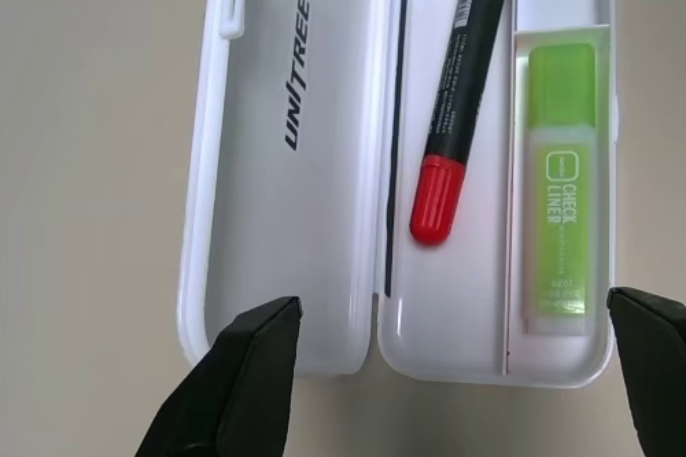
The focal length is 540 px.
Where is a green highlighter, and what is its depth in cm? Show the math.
Location: (561, 73)
Edge pixels: (559, 334), (563, 44)
Size in pixels = √((563 - 559)² + (334 - 44)²) = 290 px
Real size ≈ 11.2 cm
Depth = focal length · real size / size in pixels = 540 · 11.2 / 290 = 20.9 cm
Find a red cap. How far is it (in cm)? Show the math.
Location: (439, 183)
Edge pixels: (426, 245), (445, 158)
Size in pixels = √((445 - 426)² + (245 - 158)²) = 89 px
Real size ≈ 3.4 cm
Depth = focal length · real size / size in pixels = 540 · 3.4 / 89 = 20.6 cm
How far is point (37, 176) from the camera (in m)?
0.259
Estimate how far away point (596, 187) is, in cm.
19.9
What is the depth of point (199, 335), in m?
0.131
